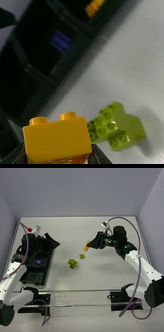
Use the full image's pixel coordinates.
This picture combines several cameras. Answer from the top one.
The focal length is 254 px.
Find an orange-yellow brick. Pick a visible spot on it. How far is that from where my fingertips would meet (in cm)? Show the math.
Where the fingertips would meet: pixel (59, 148), depth: about 14.9 cm
Orange-yellow brick: pixel (56, 141), depth: about 12.1 cm
Ahead = object depth - fingertip depth = 12.1 - 14.9 = -2.8 cm
Right of the fingertips: about -0.1 cm
Down from the fingertips: about -0.7 cm
Total distance = sqrt(ahead^2 + right^2 + down^2) = sqrt((-2.8)^2 + (-0.1)^2 + (-0.7)^2) = 2.9 cm
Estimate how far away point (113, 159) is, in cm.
40.8
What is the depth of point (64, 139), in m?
0.122
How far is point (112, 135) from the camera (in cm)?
34.0
